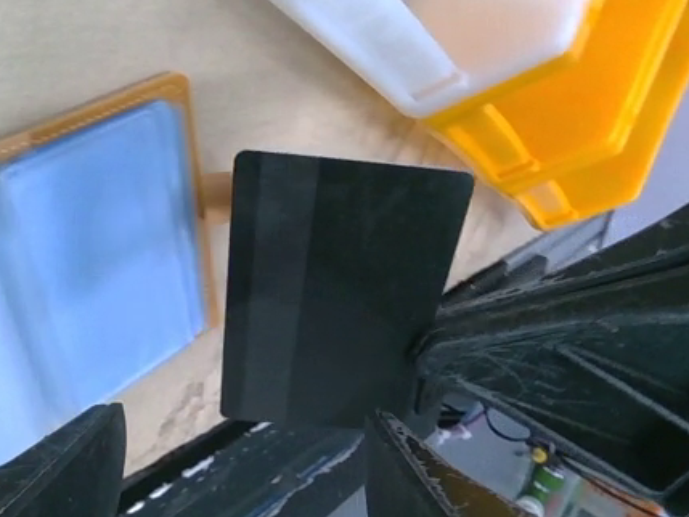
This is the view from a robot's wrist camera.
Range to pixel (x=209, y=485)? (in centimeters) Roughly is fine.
I'd say 32 cm.
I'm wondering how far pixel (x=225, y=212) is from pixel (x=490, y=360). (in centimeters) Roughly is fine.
Around 12 cm.
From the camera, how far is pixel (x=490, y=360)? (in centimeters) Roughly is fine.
The depth is 18 cm.
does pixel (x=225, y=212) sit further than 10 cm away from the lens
yes
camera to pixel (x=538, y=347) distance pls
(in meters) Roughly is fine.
Somewhere near 0.18 m.
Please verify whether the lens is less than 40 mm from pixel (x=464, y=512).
no
